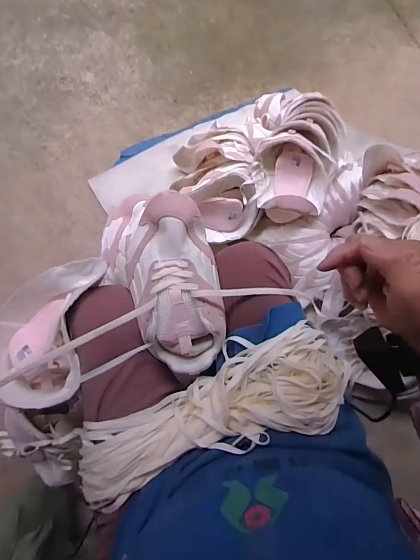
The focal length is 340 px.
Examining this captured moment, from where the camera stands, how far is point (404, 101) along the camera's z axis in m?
1.330

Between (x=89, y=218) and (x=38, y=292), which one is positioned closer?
(x=38, y=292)

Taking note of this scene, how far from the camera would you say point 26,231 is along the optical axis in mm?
1024

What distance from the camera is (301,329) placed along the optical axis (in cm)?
48.1

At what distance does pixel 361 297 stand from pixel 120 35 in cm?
144.5

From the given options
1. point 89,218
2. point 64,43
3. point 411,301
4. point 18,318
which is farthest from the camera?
point 64,43

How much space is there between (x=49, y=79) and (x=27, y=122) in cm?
18.8

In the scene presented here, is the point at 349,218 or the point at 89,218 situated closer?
the point at 349,218

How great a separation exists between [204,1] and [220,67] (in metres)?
0.380

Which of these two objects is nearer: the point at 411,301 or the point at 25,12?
the point at 411,301

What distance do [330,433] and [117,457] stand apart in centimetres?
27.6

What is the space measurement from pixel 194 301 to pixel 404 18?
159.8 cm

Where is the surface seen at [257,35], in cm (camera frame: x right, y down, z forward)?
(18.0, -92.9, 129.5)

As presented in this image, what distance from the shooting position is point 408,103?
131.8cm

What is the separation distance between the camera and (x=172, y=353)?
48.4 cm

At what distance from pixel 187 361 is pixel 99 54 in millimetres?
1271

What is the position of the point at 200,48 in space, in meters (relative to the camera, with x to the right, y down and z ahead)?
(-0.036, -0.851, 1.255)

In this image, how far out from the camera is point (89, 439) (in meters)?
0.445

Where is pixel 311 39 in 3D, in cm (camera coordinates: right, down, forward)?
(38.9, -92.0, 130.9)

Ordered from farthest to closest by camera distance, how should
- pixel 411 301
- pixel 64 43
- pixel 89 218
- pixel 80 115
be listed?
pixel 64 43
pixel 80 115
pixel 89 218
pixel 411 301

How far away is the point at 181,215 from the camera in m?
0.449

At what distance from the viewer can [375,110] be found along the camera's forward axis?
1217 millimetres

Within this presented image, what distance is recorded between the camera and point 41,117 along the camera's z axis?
116.4 cm
